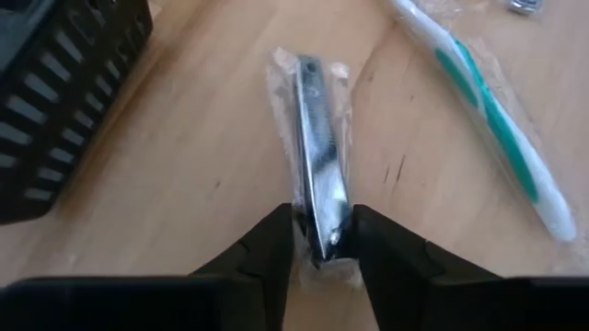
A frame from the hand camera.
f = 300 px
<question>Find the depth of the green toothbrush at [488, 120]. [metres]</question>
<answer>~0.117 m</answer>
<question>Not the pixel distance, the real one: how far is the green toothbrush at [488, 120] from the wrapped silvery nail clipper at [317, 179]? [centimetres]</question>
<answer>~7.6 cm</answer>
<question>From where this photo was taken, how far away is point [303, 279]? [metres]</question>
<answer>~0.100 m</answer>
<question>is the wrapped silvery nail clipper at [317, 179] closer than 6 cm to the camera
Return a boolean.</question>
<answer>False</answer>
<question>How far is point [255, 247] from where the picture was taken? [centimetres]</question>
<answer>~7.2 cm</answer>
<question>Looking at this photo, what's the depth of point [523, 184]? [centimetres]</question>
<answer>~11.3 cm</answer>
